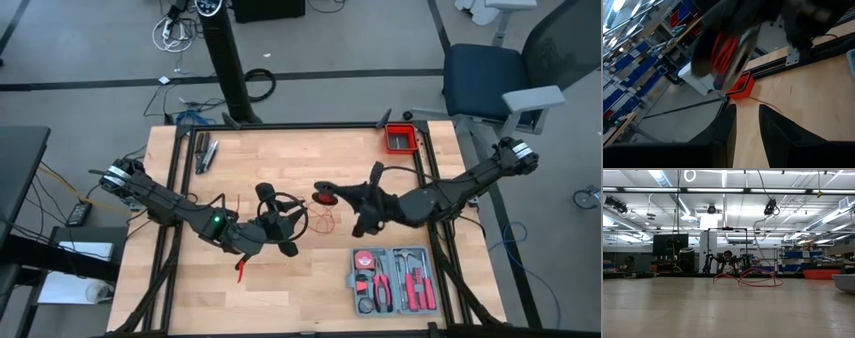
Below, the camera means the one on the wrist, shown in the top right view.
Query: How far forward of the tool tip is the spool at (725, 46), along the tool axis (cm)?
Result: 3.9
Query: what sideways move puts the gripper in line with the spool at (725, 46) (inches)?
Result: left 0.8
